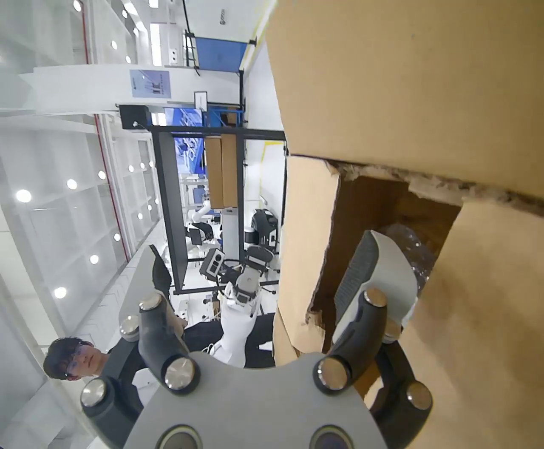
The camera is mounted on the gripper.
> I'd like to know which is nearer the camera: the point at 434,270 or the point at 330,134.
the point at 434,270
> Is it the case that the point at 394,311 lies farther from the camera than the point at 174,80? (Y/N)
N
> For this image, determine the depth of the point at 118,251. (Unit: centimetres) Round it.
458 centimeters
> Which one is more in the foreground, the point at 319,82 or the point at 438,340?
the point at 438,340
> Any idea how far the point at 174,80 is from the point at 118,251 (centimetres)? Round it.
374 centimeters
